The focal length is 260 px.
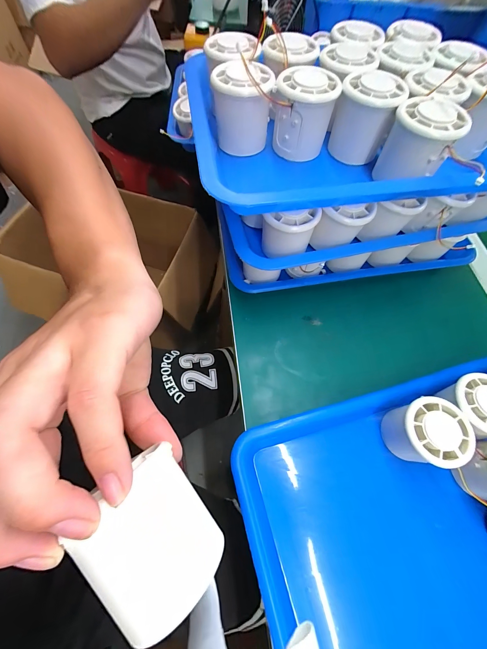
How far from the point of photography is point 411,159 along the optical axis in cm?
23.1

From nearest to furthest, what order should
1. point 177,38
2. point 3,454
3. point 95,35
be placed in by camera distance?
point 3,454 → point 95,35 → point 177,38

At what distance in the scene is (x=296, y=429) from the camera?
10.50 inches

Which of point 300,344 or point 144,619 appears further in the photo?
point 300,344

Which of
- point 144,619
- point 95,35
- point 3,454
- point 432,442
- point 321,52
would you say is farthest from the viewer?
point 95,35

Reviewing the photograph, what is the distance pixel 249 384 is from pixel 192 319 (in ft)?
1.83

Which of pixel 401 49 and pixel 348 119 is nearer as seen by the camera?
pixel 348 119

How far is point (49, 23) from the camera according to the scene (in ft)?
1.77

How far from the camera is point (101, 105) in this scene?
2.455ft

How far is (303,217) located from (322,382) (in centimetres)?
18.2

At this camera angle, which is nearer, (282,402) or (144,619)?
(144,619)

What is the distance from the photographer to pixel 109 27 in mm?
487

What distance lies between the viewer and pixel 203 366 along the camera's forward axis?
1.641ft

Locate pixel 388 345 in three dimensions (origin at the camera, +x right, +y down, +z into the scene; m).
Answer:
(0.191, 0.028, 0.348)

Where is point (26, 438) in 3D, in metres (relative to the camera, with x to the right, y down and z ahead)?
(-0.072, 0.038, 0.088)

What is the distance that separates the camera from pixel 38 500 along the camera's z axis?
0.280 ft

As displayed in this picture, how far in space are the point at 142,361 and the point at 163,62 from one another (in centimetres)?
103.0

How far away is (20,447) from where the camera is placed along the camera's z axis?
0.281ft

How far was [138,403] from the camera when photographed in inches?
6.39

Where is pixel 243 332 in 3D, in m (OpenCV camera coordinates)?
(0.000, 0.010, 0.325)

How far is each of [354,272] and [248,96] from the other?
0.22m

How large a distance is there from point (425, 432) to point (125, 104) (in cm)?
108.6

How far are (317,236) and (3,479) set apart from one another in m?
0.30
